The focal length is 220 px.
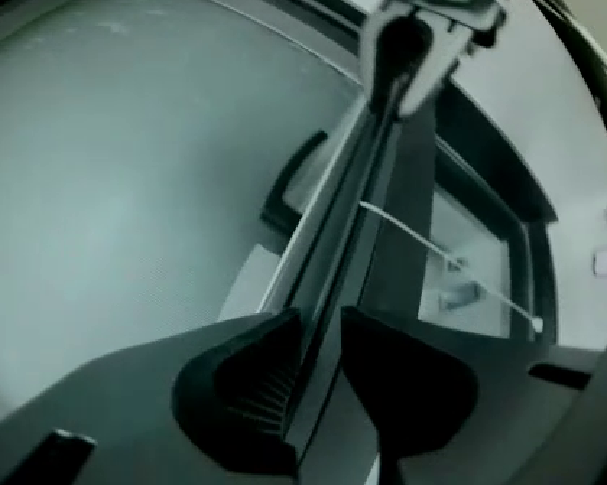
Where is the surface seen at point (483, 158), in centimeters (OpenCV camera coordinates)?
(46.2, -20.3, 42.7)

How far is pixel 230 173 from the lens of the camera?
0.219m

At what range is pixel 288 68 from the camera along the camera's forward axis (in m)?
0.298

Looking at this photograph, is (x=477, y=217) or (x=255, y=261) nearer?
(x=255, y=261)

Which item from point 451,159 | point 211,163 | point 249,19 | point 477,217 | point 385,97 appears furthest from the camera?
point 477,217

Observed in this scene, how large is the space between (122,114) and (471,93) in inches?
24.76

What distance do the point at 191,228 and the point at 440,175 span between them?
57.1 cm

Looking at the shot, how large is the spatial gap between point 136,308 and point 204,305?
0.058 m

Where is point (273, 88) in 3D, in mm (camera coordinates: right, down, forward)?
(-47, -226, 273)

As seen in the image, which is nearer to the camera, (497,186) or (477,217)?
(497,186)

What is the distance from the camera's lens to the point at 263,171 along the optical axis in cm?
23.4

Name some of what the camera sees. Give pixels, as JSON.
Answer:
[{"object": "bar", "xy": [354, 201]}]

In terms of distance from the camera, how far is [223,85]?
0.791 ft

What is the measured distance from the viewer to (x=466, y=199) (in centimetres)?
52.5

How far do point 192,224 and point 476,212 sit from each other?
2.379ft

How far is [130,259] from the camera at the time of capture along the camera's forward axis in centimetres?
16.6

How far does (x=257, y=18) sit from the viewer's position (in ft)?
1.007

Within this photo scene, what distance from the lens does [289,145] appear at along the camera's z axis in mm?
256
